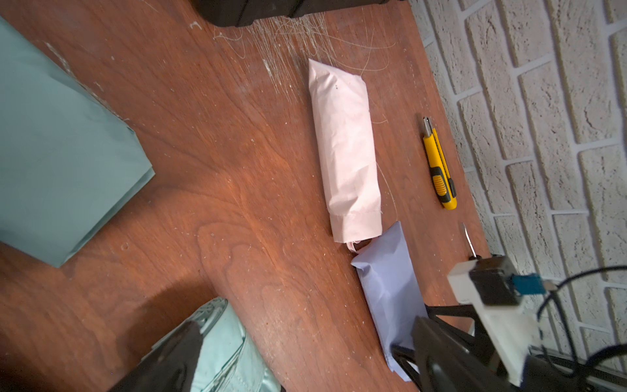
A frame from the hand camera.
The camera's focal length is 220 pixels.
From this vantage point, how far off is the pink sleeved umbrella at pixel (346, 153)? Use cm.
Maybe 22.1 cm.

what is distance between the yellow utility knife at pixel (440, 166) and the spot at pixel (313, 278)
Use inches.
Roughly 11.2 in in a straight line.

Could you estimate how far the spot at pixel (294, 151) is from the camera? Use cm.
It's roughly 23.0 cm from the lens.

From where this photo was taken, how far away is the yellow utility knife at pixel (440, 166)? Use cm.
I'd estimate 36.5 cm.

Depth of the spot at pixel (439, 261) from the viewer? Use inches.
Around 14.5 in.

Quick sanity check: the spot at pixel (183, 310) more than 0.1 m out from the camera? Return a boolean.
true

